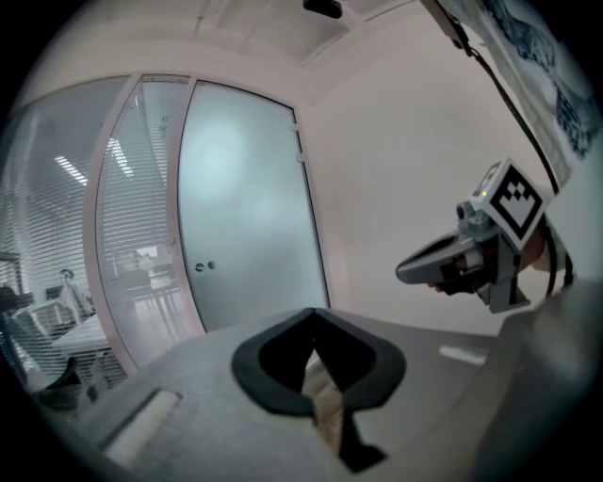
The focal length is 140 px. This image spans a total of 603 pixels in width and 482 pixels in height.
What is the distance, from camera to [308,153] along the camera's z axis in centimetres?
101.9

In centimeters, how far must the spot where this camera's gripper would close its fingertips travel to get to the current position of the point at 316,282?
89.9

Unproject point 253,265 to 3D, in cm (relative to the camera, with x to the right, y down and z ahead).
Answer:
(-26.5, 14.0, 70.7)

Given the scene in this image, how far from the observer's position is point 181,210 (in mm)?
507

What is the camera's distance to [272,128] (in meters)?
0.857

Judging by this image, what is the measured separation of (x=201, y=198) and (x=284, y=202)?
0.465 metres

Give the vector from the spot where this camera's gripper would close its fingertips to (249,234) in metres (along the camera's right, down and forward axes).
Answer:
(-0.297, -0.070, 0.598)

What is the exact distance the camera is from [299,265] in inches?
35.02

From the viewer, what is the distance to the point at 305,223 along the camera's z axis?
960 millimetres

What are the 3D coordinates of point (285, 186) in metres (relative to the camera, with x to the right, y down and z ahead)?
(-0.123, -0.333, 0.885)

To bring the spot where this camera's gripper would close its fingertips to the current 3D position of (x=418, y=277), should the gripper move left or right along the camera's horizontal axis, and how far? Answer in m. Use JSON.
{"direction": "right", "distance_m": 0.121}

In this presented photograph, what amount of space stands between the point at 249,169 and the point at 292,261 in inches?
23.55

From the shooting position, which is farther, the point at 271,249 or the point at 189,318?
the point at 271,249

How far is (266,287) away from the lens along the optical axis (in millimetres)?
733

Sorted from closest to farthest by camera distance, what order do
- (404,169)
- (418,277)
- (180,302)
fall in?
1. (418,277)
2. (180,302)
3. (404,169)

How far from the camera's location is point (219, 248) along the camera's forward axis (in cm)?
60.6

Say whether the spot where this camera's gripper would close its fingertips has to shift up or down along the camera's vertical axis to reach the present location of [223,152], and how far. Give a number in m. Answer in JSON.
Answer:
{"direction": "up", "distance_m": 0.524}

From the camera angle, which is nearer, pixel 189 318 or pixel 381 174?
pixel 189 318

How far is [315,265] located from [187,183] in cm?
88.3

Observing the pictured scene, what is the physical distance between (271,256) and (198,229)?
0.398m

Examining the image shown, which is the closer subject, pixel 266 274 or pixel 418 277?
pixel 418 277

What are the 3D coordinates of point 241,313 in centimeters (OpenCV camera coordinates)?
(-31.8, 38.3, 63.0)

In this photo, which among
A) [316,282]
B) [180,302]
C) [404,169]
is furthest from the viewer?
[316,282]

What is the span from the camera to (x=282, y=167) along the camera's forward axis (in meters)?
0.880

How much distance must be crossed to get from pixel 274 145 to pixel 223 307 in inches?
40.05

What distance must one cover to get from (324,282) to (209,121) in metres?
1.285

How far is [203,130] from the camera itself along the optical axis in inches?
22.35
